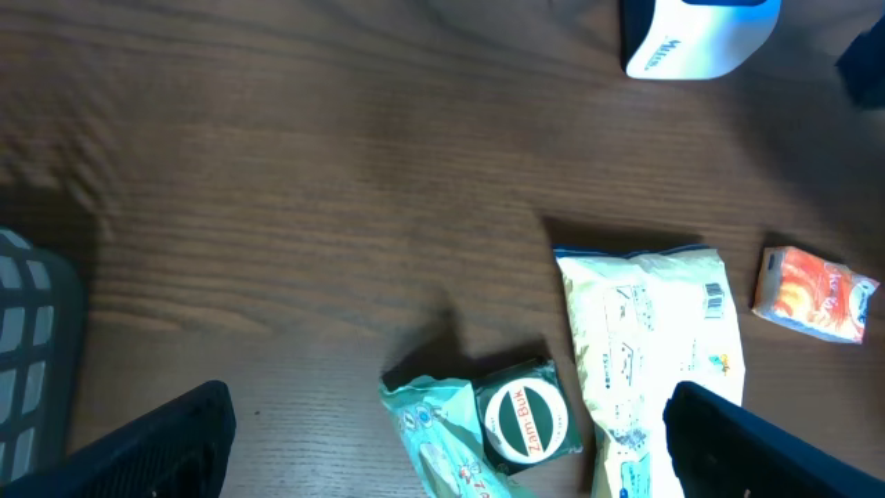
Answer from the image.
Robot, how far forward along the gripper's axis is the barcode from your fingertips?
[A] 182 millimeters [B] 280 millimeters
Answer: A
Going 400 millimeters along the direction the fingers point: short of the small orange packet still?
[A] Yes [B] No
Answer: B
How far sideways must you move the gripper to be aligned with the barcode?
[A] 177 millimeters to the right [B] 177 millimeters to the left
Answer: A
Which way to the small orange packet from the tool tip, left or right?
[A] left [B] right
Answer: B
